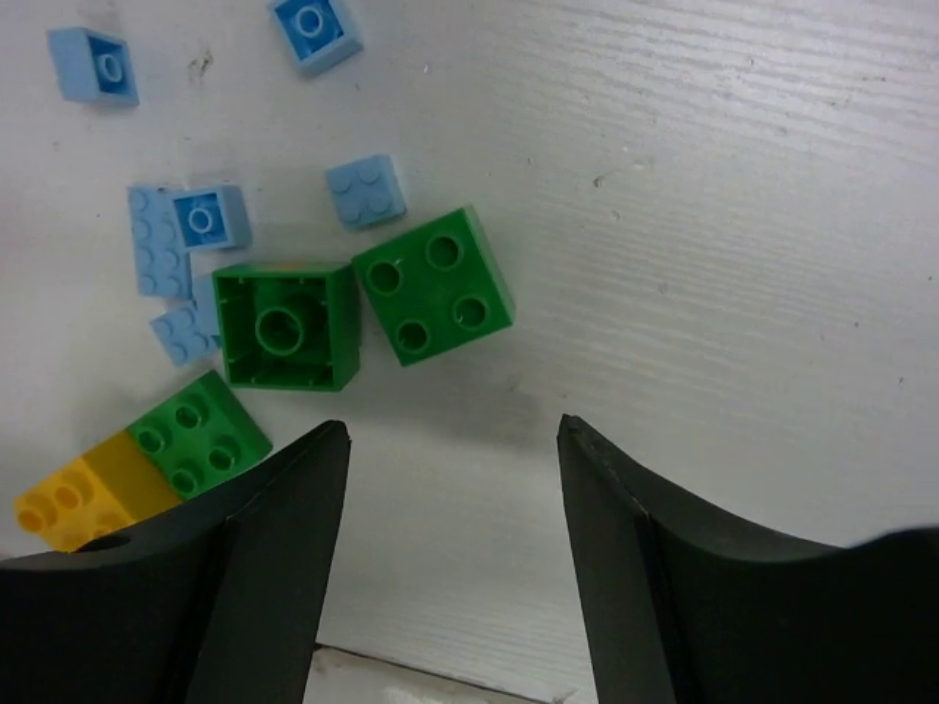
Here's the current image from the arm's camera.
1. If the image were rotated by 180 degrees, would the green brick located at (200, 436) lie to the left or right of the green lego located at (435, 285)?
right
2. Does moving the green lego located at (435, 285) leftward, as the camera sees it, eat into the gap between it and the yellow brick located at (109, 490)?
yes
